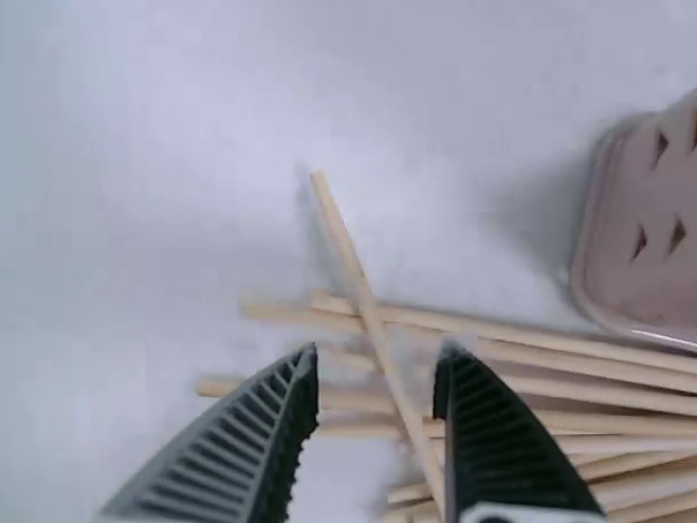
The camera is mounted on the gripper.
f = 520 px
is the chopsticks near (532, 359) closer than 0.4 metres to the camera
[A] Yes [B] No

[A]

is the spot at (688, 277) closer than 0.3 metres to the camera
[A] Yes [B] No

[A]

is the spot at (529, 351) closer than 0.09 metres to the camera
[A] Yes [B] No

[B]

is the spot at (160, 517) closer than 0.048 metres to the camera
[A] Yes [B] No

[B]

